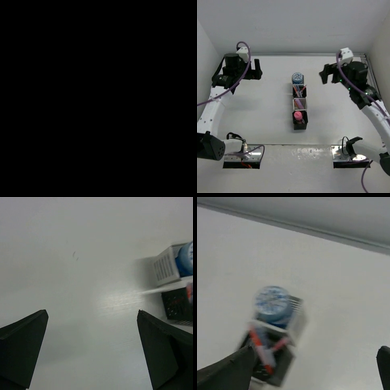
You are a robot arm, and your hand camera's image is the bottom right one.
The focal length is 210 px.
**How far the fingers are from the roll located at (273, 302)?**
Around 9.8 in, I'd say.

